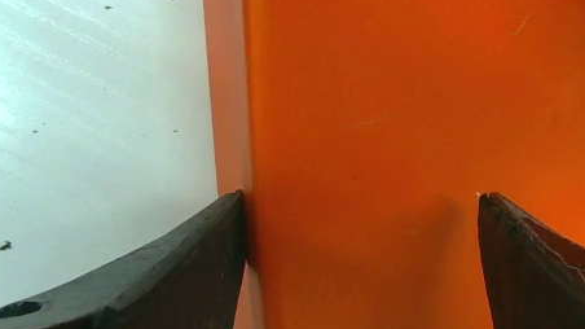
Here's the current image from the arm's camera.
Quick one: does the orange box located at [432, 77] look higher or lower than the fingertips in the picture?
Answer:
Higher.
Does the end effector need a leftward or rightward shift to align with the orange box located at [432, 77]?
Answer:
right
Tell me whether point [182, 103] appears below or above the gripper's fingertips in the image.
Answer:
Above.
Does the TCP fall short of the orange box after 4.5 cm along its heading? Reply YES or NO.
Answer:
NO.
